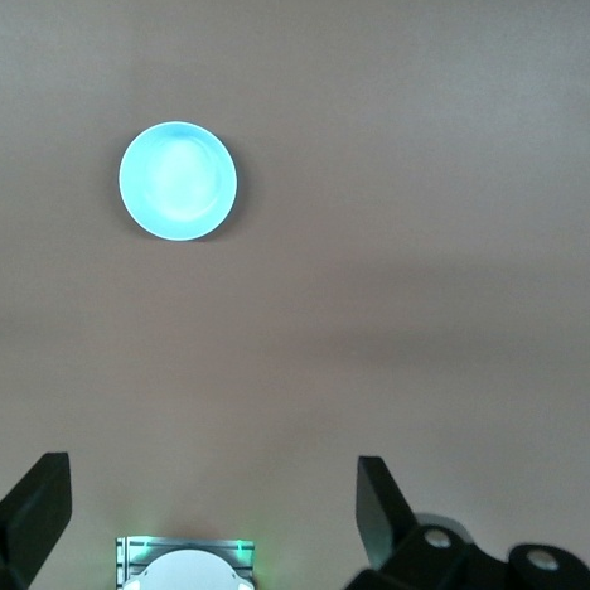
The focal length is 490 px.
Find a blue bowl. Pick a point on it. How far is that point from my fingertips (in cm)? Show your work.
Where the fingertips would meet: pixel (218, 467), depth ≈ 16.4 cm
Blue bowl: pixel (178, 170), depth ≈ 53.5 cm
Forward = object depth - fingertip depth = 53.5 - 16.4 = 37.1 cm
Right of the fingertips ≈ -6.8 cm
Down from the fingertips ≈ -19.0 cm
Total distance = √(forward² + right² + down²) = √(37.1² + (-6.8)² + (-19.0)²) = 42.2 cm
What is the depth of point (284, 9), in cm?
49.3
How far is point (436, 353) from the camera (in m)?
0.610
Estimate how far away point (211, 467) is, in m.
0.647
